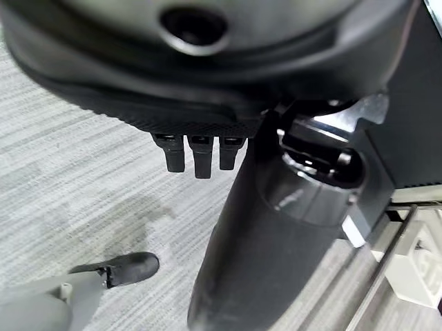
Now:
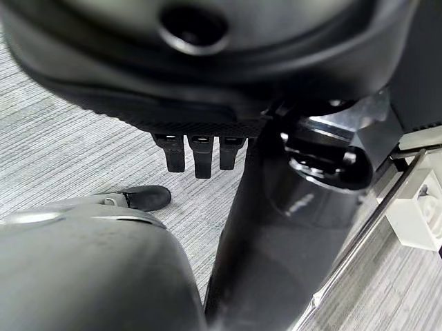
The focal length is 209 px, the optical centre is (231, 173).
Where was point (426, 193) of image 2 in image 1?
[420, 246]
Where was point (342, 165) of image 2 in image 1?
on the gripper
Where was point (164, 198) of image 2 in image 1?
[150, 268]
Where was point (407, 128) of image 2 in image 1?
[399, 185]
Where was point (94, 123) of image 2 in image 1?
[80, 188]
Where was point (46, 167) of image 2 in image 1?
[24, 238]
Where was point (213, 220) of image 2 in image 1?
hidden
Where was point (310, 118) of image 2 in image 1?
moved
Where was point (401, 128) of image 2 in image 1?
[392, 184]
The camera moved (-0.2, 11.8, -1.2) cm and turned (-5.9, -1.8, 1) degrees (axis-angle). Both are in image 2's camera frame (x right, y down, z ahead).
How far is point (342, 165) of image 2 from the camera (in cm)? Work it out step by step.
Match in image 1: it moves with the camera, so can't triangulate
Depth by eye: about 5.9 cm
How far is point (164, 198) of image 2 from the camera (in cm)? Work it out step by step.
Match in image 1: (150, 268)
Lens distortion: small
Without the rotation = (150, 268) rotated by (5.9, 1.8, -1) degrees = (162, 243)
Parallax in y = 243 - 198 = 45 px
Pixels from centre = 243 - 173 = 70 px
Depth = (focal length * move down - pixels from centre * move ahead) / parallax = (209 * 11.8 - 70 * (-1.2)) / 45 = (2466.2 - (-84)) / 45 = 2550.2 / 45 = 56.7 cm
